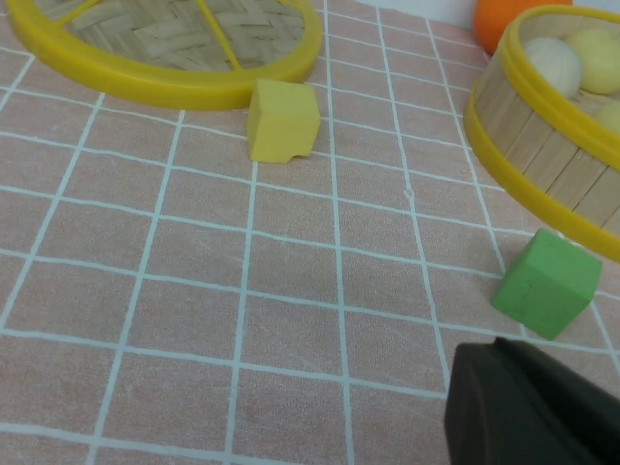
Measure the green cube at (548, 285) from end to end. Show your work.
Physical span ≈ 5.0 cm
Edge pixels: (524, 326), (573, 244)
Span in the image = √((573 − 524)² + (326 − 244)²) = 96 px
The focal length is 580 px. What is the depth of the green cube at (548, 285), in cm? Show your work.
Distance from the camera = focal length × physical span / span in the image = 580 × 5.0 / 96 = 30.2 cm
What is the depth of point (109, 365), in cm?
24.7
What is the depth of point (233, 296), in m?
0.29
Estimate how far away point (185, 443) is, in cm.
23.1
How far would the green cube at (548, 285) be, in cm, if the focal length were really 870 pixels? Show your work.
Distance from the camera = focal length × physical span / span in the image = 870 × 5.0 / 96 = 45.3 cm
